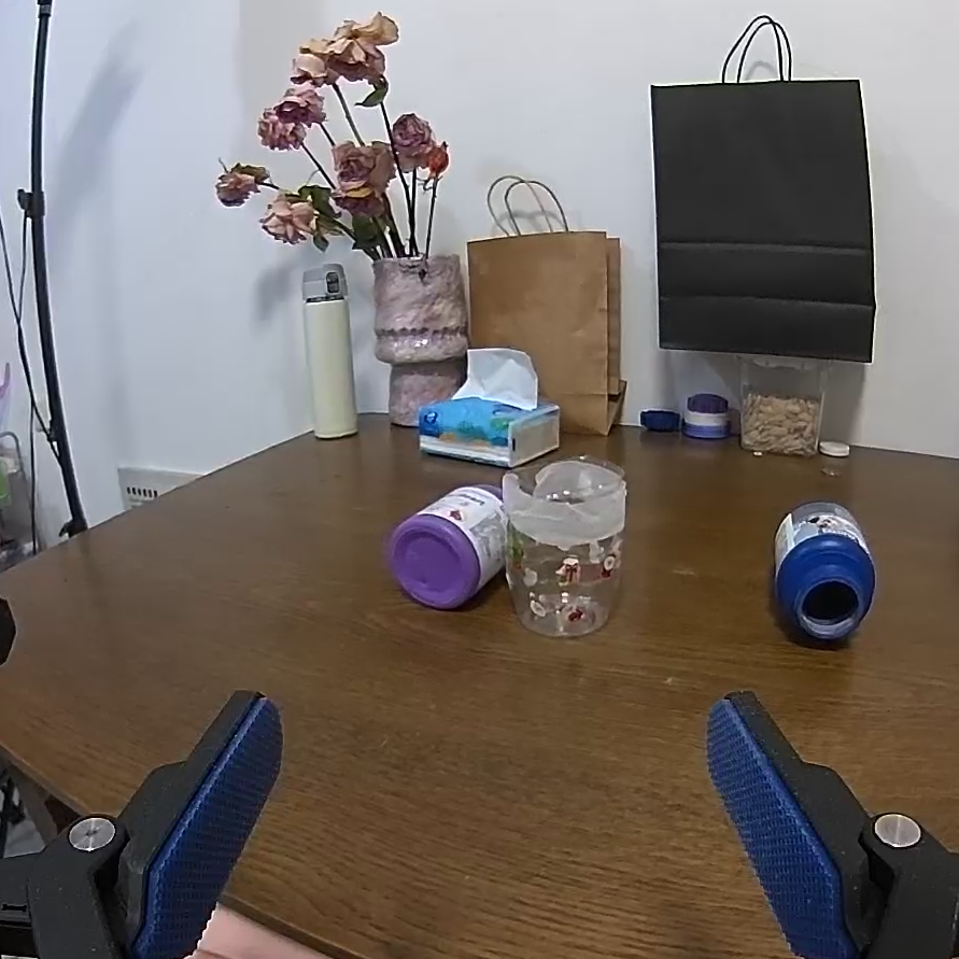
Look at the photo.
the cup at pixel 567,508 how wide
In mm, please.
65 mm
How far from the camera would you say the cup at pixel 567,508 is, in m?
0.352 m
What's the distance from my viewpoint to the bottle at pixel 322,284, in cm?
80.7 cm
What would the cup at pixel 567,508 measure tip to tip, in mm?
109 mm
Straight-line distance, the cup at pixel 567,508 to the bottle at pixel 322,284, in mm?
605 mm
